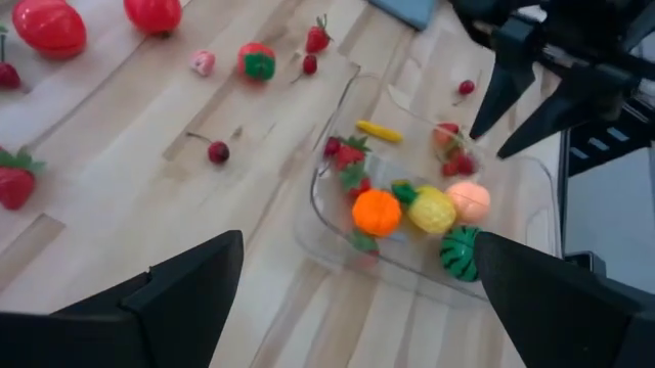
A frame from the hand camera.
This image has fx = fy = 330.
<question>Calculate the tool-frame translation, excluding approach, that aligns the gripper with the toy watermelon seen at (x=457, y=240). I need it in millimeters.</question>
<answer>right by 129 mm, then down by 123 mm</answer>
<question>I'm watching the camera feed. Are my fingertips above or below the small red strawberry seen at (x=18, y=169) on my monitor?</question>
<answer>below</answer>
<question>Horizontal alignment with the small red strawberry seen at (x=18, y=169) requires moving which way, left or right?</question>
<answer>left</answer>
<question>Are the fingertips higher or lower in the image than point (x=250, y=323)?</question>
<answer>higher</answer>
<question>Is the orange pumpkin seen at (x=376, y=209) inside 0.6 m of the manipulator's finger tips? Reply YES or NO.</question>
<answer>YES</answer>
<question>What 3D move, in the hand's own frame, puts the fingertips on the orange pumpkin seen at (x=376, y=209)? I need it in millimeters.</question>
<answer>right by 37 mm, then down by 85 mm, then forward by 224 mm</answer>
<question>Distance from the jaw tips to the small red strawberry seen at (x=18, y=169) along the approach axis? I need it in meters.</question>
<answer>~0.162 m</answer>
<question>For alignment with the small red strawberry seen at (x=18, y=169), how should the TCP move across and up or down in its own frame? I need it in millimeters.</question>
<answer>left by 267 mm, then down by 23 mm</answer>
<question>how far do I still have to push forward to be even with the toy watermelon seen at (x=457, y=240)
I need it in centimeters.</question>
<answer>~22.5 cm</answer>
